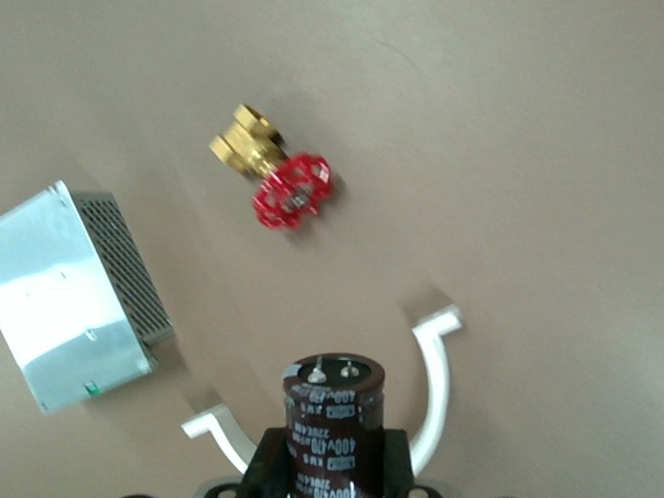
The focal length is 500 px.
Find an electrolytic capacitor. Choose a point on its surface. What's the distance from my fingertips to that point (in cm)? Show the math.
Where the fingertips would meet: at (334, 474), depth ≈ 16.4 cm
Electrolytic capacitor: at (333, 439), depth ≈ 14.3 cm
Ahead = object depth - fingertip depth = 14.3 - 16.4 = -2.1 cm
Right of the fingertips ≈ 0.1 cm
Down from the fingertips ≈ -1.8 cm
Total distance = √(ahead² + right² + down²) = √((-2.1)² + 0.1² + (-1.8)²) = 2.8 cm
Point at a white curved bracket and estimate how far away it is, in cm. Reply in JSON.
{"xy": [434, 382], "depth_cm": 29.1}
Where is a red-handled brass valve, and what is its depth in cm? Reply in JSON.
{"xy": [279, 188], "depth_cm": 27.1}
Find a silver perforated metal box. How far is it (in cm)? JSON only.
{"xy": [60, 294], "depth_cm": 32.0}
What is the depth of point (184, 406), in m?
0.358
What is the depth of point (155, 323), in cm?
33.6
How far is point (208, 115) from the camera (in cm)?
31.9
